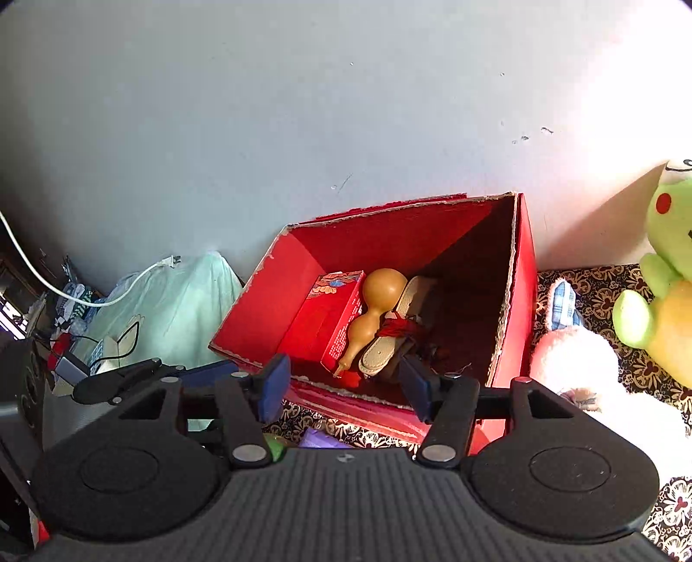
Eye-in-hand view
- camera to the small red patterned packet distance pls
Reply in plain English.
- The camera sees the small red patterned packet at a depth of 34.1 cm.
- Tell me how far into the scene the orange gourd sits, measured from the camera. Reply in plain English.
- The orange gourd is at a depth of 32.0 cm.
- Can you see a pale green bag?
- Yes
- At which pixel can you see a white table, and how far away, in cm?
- I don't see the white table anywhere in the frame.
